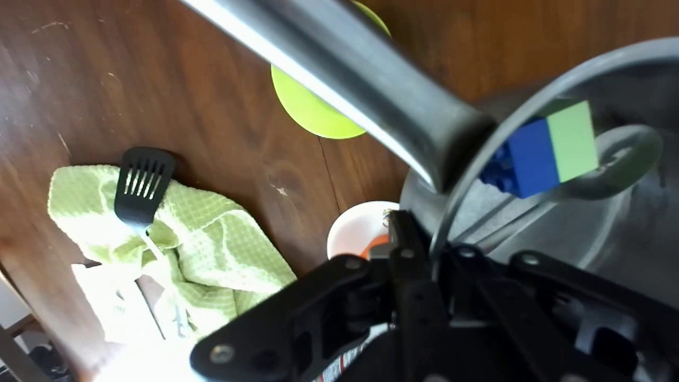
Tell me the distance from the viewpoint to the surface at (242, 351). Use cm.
8.6 cm
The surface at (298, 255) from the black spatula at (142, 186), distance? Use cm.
21.9 cm
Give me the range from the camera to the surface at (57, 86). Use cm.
52.5 cm
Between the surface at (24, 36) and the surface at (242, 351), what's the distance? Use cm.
62.1 cm
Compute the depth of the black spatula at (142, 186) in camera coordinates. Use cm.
50.0 cm
